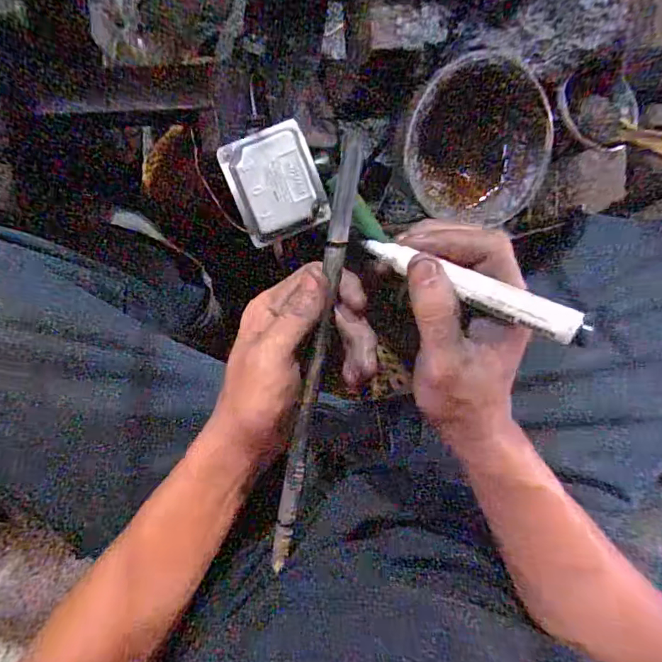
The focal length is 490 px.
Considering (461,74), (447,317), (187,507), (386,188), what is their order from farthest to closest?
(386,188) → (461,74) → (187,507) → (447,317)

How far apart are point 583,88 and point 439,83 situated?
13.9 centimetres

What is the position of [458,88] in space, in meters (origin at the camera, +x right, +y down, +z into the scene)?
(0.098, -0.187, 0.376)

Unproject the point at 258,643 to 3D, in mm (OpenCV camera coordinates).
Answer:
(-45, 194, 303)

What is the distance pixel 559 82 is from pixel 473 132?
0.074 m

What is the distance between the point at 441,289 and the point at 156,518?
0.747ft

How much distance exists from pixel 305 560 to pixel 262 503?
48 mm

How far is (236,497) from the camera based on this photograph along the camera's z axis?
32.6cm

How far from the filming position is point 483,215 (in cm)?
41.4

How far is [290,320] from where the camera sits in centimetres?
28.2

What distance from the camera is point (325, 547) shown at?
332 millimetres

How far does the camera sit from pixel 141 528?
308 mm

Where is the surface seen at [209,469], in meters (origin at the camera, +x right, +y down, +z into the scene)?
(-0.079, 0.089, 0.313)

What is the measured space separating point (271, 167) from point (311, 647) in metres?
0.339

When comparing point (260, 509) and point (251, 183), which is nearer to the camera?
point (260, 509)

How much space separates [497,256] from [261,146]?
0.714ft

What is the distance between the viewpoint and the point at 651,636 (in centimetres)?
30.7

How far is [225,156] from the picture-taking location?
1.303 feet

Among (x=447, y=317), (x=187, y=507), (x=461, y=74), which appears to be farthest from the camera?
(x=461, y=74)

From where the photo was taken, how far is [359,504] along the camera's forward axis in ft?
1.108

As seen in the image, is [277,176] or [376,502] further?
[277,176]

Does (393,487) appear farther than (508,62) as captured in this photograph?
No

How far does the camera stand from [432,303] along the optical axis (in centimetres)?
25.5
